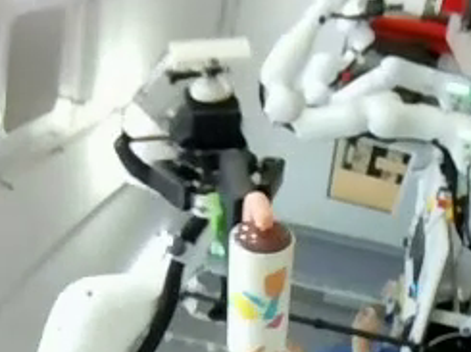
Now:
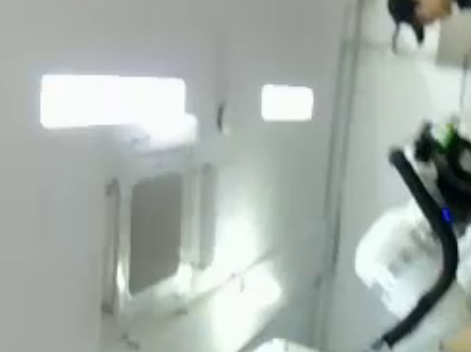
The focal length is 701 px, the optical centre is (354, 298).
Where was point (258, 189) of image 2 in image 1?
[146, 22]
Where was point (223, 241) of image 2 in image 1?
[106, 75]
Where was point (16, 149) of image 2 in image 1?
out of view
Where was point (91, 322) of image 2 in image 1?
out of view
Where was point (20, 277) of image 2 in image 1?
out of view
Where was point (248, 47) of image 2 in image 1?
out of view
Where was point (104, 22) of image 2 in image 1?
out of view
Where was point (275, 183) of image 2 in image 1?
[165, 16]
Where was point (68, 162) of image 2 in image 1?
out of view
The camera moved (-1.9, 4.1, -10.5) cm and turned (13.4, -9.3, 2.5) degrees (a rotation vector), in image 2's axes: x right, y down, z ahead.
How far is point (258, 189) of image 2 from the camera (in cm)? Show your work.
Match in image 1: (146, 22)
Lens distortion: too large to triangulate
Estimated depth ≈ 436.0 cm
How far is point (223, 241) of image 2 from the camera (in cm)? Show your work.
Match in image 1: (106, 75)
Lens distortion: too large to triangulate
Estimated depth ≈ 394.8 cm
